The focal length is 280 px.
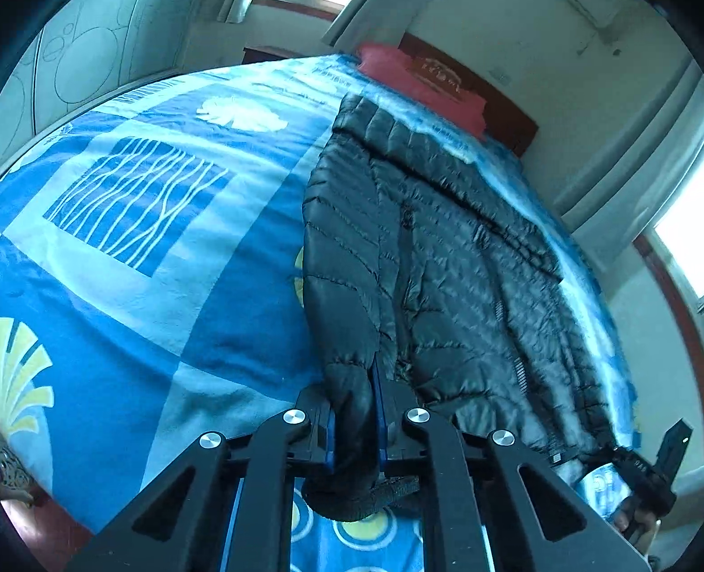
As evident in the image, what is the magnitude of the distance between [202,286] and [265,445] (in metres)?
0.130

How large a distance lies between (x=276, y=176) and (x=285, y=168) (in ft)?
0.080

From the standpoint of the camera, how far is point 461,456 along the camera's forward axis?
0.058 meters

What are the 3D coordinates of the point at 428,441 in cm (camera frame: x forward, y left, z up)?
(6.6, -2.1, -4.3)

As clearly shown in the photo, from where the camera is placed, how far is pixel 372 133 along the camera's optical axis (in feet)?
1.174

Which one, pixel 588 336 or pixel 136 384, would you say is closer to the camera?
pixel 136 384

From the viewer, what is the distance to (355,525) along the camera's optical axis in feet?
0.355

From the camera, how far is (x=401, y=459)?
63 millimetres

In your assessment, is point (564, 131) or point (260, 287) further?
point (564, 131)

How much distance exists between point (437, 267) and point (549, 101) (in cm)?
215.1

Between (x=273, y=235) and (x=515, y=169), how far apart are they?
5.565 ft

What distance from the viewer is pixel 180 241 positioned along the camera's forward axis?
173mm

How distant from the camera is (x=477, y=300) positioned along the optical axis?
0.869 feet

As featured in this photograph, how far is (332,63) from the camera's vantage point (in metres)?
0.999

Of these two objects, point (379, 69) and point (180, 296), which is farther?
point (379, 69)

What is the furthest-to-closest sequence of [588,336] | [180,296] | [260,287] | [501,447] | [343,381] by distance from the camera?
[588,336]
[260,287]
[180,296]
[343,381]
[501,447]

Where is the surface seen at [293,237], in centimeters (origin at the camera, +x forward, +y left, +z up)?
(22.2, 4.9, 4.0)

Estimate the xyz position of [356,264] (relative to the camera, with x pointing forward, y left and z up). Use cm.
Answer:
(16.0, -0.2, 1.3)

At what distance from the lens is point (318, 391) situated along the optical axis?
9.7 cm

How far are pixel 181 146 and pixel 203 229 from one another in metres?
0.139

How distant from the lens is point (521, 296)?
1.091 feet

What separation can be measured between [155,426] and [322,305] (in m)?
0.104

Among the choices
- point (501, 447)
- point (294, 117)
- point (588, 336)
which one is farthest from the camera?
point (588, 336)
